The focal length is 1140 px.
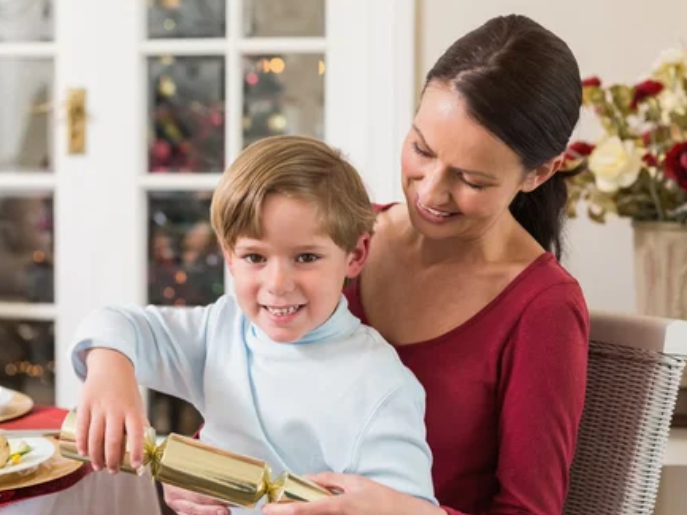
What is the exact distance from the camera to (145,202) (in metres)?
3.25

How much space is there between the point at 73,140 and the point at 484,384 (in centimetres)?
214

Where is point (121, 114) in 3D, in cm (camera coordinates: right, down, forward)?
(-63, -41, 322)

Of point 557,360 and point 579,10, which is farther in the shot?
point 579,10

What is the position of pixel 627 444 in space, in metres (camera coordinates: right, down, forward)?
(0.35, 0.23, 1.41)

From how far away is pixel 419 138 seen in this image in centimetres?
136

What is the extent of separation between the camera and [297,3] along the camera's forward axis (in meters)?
3.16

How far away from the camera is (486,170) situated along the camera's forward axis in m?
1.32

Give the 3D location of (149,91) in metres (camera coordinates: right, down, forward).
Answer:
(-0.55, -0.48, 3.24)

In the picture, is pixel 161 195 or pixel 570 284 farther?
pixel 161 195

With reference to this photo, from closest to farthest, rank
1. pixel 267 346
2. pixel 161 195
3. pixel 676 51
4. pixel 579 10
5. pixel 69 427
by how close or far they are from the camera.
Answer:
pixel 69 427, pixel 267 346, pixel 676 51, pixel 579 10, pixel 161 195

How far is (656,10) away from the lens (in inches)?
108

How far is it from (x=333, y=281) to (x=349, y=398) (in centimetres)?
13

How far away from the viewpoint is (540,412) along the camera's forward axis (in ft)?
4.29

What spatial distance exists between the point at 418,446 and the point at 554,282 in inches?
12.7

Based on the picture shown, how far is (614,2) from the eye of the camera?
9.02 feet

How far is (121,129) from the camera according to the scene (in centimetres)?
322

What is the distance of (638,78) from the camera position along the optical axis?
2.73 m

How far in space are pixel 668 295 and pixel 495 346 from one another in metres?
1.10

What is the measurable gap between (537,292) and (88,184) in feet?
6.92

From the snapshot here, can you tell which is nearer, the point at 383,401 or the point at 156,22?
the point at 383,401

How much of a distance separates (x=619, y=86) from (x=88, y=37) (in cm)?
159

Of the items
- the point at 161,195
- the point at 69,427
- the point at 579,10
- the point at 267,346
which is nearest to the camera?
the point at 69,427
